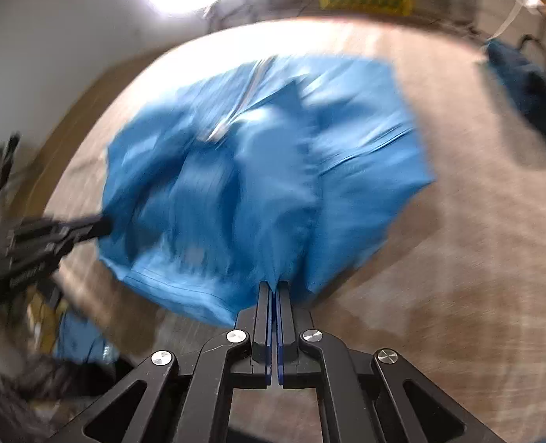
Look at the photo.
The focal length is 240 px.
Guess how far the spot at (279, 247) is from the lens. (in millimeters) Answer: about 122 mm
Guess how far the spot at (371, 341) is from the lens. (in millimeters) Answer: about 141 mm
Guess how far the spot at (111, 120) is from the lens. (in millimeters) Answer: about 384 mm
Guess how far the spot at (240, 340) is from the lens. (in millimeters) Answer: about 75 mm
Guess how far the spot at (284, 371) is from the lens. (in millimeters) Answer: about 67 mm
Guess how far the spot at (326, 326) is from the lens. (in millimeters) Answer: about 153 mm
